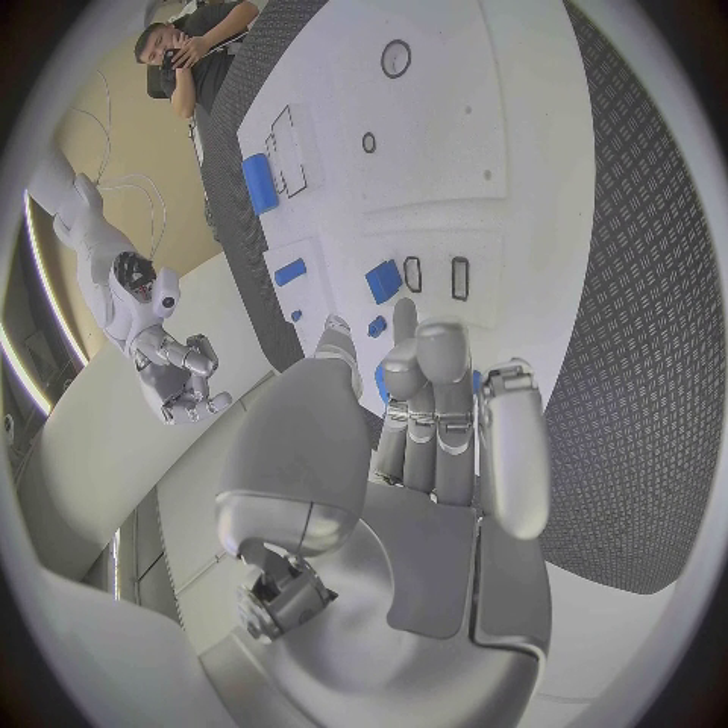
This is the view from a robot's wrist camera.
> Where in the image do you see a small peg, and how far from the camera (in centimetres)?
376,326, 19.7cm
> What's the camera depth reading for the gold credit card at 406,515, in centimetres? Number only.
not in view
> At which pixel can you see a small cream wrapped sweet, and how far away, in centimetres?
not in this picture
